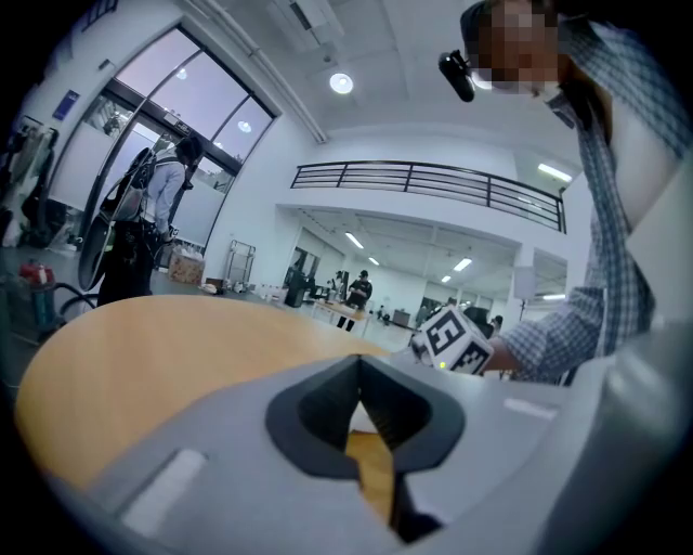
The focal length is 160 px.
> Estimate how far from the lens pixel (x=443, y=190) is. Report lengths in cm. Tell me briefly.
Measured from the camera, pixel (x=443, y=190) is 238.8cm away.
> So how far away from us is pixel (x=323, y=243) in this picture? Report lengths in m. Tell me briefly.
The distance between the lens and pixel (x=323, y=243) is 5.132m.
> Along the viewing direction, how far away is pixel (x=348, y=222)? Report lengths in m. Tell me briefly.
Pixel (x=348, y=222) lies at roughly 3.936m from the camera.
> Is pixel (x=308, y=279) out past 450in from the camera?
No
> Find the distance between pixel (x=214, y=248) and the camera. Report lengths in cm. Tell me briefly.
The range from the camera to pixel (x=214, y=248) is 253.2cm.
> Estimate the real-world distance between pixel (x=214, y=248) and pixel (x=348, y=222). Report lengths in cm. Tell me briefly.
In the real scene, pixel (x=214, y=248) and pixel (x=348, y=222) are separated by 296.9cm, point to point.
